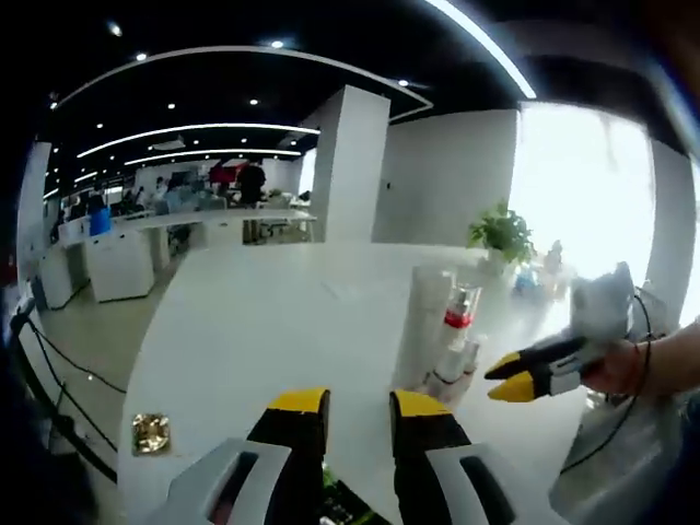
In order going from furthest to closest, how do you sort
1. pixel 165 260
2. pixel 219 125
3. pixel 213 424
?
1. pixel 219 125
2. pixel 165 260
3. pixel 213 424

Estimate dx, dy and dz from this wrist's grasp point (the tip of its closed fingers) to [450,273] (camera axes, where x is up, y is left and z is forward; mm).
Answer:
(62, -96, 107)

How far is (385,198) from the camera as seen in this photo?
338.7cm

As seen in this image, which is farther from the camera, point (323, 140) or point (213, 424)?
point (323, 140)

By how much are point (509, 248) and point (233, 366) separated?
3.746ft

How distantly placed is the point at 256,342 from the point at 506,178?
2.514 m

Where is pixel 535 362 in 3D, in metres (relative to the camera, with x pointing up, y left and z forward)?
(-0.088, -0.199, 0.198)

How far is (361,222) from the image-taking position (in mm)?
2881

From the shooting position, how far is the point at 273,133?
14.453ft

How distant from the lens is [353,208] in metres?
2.756

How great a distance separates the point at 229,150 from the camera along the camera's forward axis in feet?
13.994

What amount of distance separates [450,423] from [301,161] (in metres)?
5.744

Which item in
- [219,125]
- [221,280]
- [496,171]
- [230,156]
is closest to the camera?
[221,280]

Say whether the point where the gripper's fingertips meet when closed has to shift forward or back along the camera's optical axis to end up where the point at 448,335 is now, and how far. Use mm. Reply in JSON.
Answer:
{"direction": "forward", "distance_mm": 136}

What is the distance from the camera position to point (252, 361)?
12.56 inches

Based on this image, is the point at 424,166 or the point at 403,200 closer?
the point at 424,166

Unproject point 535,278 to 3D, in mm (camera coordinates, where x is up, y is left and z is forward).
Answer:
(30, -759, 800)

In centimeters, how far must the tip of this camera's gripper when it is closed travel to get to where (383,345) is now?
29.2

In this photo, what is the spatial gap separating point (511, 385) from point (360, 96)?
310.7 cm

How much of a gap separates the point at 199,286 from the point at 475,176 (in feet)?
8.616

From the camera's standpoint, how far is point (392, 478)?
176mm

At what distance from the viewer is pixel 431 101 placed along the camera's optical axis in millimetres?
2202

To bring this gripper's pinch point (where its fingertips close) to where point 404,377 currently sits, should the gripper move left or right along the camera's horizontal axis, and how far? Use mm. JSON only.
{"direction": "right", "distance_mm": 54}

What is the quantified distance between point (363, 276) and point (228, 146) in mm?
5814

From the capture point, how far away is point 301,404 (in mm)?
85

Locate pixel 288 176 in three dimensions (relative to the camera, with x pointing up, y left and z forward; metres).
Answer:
(2.554, 1.711, 4.835)
